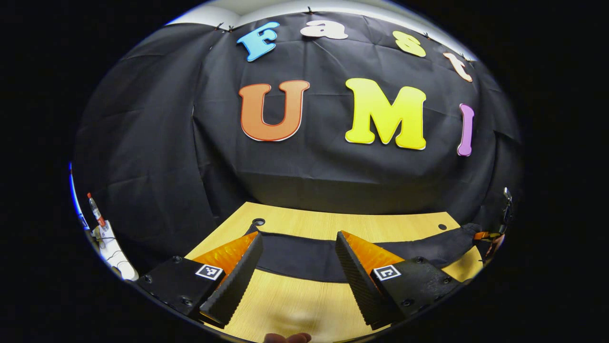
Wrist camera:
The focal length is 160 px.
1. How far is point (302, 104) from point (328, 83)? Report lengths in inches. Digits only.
6.1
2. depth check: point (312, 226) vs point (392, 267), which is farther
point (312, 226)
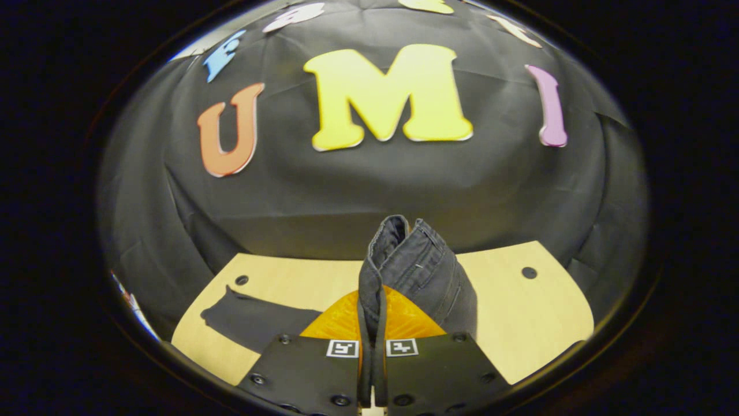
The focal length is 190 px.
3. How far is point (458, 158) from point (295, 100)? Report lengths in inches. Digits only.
15.9
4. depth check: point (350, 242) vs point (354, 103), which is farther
point (350, 242)
